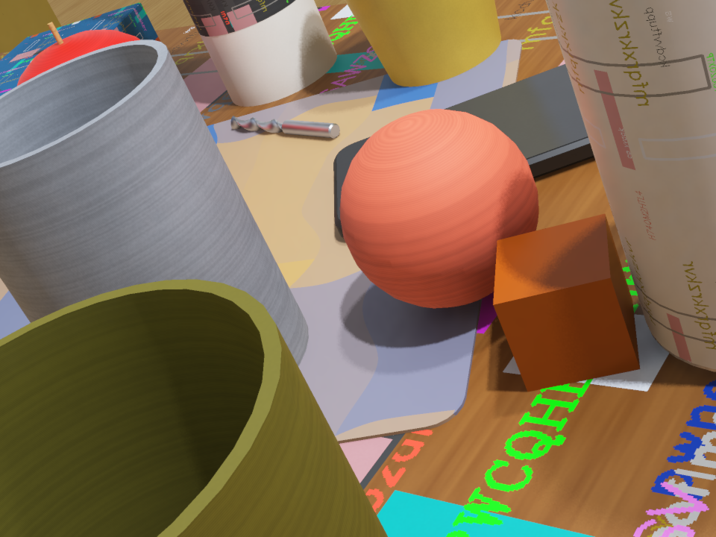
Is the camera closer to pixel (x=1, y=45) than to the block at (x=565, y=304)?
no

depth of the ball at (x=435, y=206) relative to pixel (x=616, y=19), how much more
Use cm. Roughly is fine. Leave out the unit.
8

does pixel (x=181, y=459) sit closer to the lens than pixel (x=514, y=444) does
yes

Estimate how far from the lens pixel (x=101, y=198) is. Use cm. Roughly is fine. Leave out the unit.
29

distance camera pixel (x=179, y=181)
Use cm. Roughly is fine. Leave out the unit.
30

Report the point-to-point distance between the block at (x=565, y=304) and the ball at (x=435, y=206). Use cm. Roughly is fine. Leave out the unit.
5

